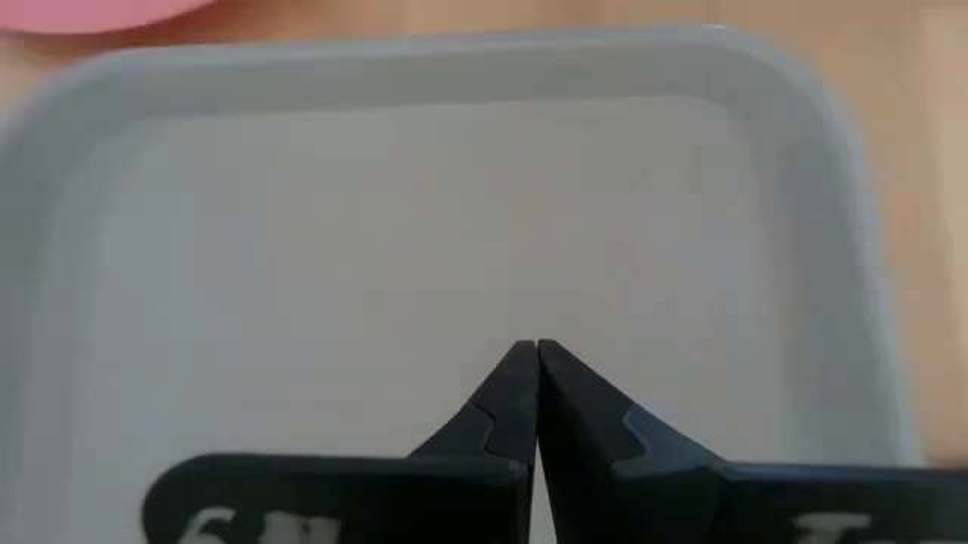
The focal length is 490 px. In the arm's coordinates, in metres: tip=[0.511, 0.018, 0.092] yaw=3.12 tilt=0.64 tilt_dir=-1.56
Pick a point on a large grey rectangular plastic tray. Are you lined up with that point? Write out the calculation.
Large grey rectangular plastic tray: at (310, 216)
Going straight down, the gripper lands at: (521, 388)
Error right in the picture ≈ -0.089 m
Error up in the picture ≈ 0.072 m
Picture right, in the arm's axes = (cos(yaw), sin(yaw)) = (cos(3.12), sin(3.12)) = (-1.000, 0.022)
Picture up, in the arm's axes = (-sin(yaw), cos(yaw)) = (-0.022, -1.000)
Move = error right * picture right + error up * picture up = -0.089 * (-1.000, 0.022) + 0.072 * (-0.022, -1.000) = (0.087, -0.074) m
Goal = tip + move = (0.511, 0.018) + (0.087, -0.074) = (0.598, -0.056) m
Length of the move = sqrt(0.087^2 + (-0.074)^2) = 0.114 m
Lined up (within 0.02 m)? 0.114 >= 0.02, so no
